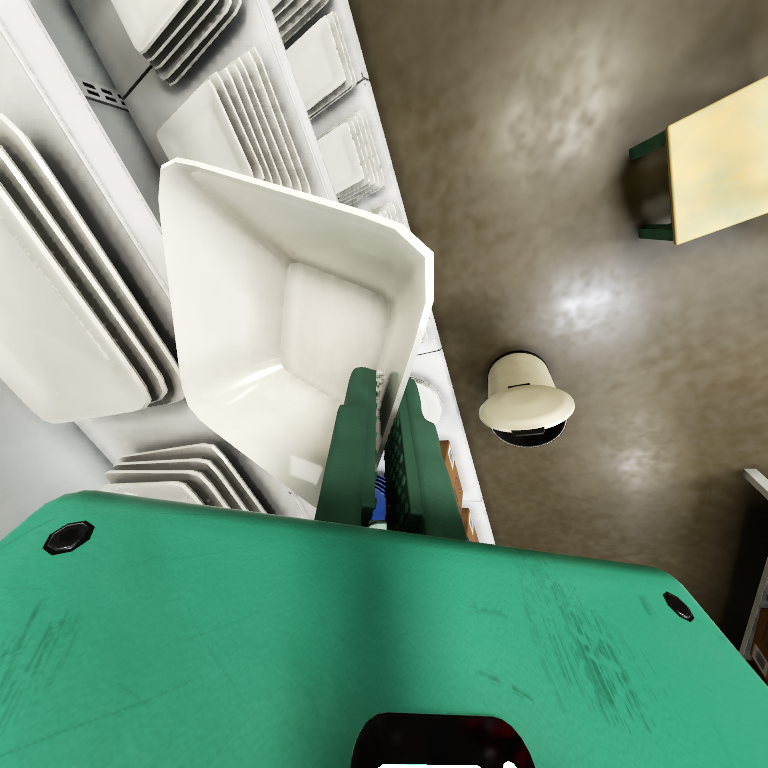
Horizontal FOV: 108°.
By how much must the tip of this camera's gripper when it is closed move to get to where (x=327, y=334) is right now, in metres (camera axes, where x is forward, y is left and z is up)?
(0.020, 0.032, 0.025)

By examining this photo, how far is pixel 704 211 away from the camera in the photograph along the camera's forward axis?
67.6 cm

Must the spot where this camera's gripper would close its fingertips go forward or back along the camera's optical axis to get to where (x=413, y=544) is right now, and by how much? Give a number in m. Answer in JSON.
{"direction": "back", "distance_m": 0.100}

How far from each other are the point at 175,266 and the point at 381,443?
13.7 centimetres

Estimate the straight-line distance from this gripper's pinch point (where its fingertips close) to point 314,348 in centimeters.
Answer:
5.4

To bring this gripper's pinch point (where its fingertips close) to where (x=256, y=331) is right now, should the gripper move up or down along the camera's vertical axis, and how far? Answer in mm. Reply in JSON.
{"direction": "up", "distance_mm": 28}

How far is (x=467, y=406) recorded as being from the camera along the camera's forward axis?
1.41m

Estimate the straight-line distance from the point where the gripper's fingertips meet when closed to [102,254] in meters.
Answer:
0.28

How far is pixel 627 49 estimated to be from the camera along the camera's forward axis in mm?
745

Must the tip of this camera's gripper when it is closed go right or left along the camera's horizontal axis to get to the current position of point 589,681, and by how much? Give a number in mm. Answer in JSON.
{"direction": "right", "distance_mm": 29}

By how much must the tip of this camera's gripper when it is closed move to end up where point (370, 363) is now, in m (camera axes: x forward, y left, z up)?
(0.012, 0.006, 0.007)

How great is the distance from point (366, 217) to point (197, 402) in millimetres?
164

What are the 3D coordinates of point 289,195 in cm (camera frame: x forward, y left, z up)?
(9.2, 3.1, 6.3)

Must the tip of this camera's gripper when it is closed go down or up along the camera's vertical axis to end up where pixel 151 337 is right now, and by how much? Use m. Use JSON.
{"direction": "up", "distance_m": 0.040}

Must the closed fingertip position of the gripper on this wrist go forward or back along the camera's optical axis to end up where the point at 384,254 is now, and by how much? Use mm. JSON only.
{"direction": "back", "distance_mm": 50}

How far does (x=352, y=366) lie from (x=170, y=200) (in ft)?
0.37

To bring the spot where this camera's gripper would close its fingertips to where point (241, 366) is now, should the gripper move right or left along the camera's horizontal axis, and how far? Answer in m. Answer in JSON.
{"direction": "left", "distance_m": 0.093}

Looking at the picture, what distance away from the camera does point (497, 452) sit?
148.2 centimetres

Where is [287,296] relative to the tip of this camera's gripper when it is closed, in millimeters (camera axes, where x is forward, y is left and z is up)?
(26, 58, 49)

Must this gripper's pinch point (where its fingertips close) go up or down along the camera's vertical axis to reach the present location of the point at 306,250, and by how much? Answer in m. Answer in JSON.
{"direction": "up", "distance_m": 0.059}
